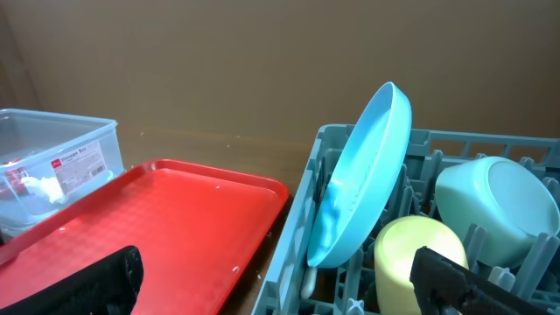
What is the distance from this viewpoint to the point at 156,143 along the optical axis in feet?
2.154

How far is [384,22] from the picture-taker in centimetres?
50.9

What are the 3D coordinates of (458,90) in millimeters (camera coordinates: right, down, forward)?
(336, -122, 522)

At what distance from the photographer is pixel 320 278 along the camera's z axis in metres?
0.310

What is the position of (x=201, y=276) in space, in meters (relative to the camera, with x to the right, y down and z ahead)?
(-0.085, 0.134, 0.317)

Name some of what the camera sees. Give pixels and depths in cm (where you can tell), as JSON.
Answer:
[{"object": "green bowl", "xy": [499, 206], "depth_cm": 26.5}, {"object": "yellow cup", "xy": [397, 250], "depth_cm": 20.1}, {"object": "plate", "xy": [367, 175]}]

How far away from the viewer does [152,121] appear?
2.486ft

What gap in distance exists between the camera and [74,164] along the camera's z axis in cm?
41.2

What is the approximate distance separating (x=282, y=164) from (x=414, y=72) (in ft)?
0.997

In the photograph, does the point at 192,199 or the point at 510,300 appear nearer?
the point at 510,300

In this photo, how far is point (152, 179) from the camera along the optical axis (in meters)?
0.506

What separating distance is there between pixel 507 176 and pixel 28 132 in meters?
0.799

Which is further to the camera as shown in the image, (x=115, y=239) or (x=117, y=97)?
(x=117, y=97)

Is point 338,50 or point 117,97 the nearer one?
point 338,50

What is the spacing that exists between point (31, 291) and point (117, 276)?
0.331 metres

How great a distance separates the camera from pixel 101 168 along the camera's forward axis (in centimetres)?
45.8

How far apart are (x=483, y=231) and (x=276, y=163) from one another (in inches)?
14.32

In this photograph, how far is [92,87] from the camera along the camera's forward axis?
0.765 m
